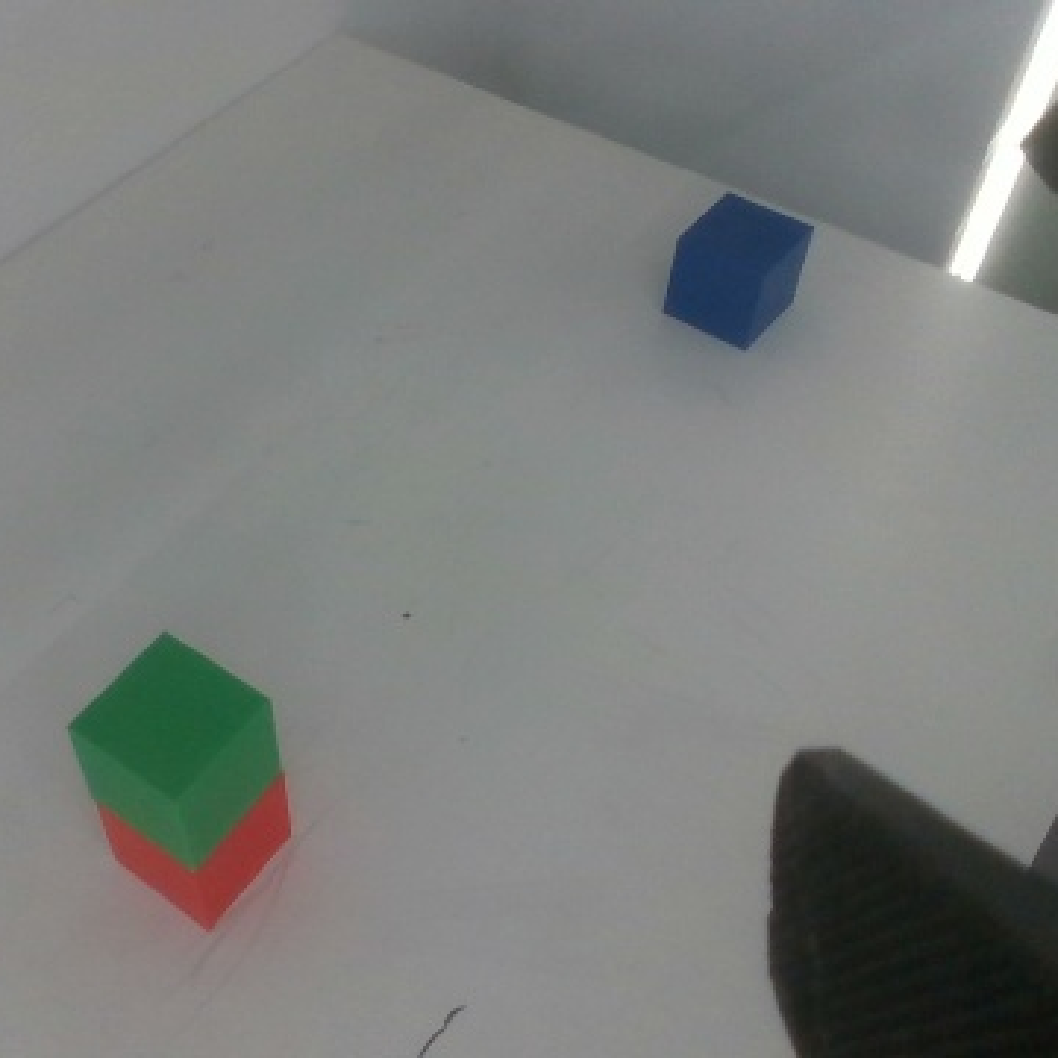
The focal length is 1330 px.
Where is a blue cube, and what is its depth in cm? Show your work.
Pixel: (742, 245)
Endpoints: (708, 334), (761, 206)
Size in pixels = √((761 − 708)² + (334 − 206)²) = 139 px
Real size ≈ 7.0 cm
Depth = focal length × real size ÷ size in pixels = 1330 × 7.0 ÷ 139 = 67.0 cm
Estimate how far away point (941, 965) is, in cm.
8.9
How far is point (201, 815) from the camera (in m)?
0.444
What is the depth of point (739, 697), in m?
0.567
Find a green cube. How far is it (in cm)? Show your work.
Pixel: (174, 733)
Endpoints: (108, 685), (248, 807)
Size in pixels = √((248 − 108)² + (807 − 685)²) = 186 px
Real size ≈ 6.6 cm
Depth = focal length × real size ÷ size in pixels = 1330 × 6.6 ÷ 186 = 47.2 cm
